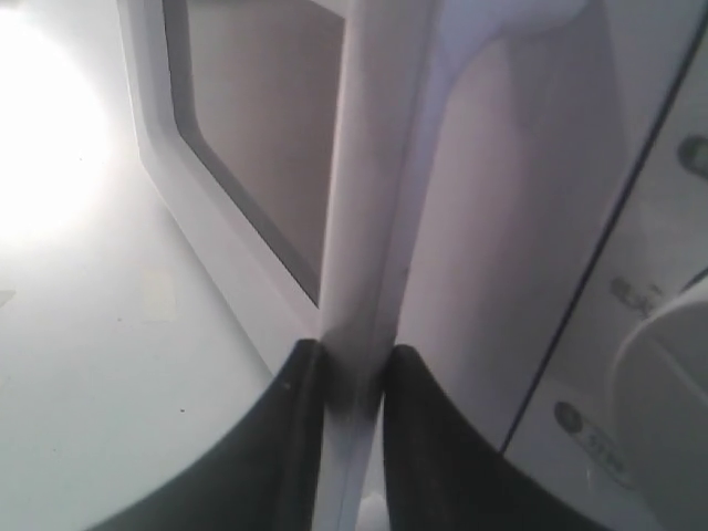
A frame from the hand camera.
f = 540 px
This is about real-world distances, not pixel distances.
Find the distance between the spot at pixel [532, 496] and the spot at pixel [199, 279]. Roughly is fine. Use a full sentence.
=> As the crow flies, the spot at pixel [532, 496] to the spot at pixel [199, 279] is 289 millimetres.
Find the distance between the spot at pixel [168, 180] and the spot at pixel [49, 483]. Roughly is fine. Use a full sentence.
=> As the crow flies, the spot at pixel [168, 180] to the spot at pixel [49, 483] is 185 millimetres.
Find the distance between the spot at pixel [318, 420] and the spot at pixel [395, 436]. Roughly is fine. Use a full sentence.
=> As the crow flies, the spot at pixel [318, 420] to the spot at pixel [395, 436] is 15 millimetres.
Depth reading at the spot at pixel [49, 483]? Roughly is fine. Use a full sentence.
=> The spot at pixel [49, 483] appears at a camera distance of 229 millimetres.
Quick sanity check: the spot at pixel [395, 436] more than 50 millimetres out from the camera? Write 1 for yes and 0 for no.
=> 1
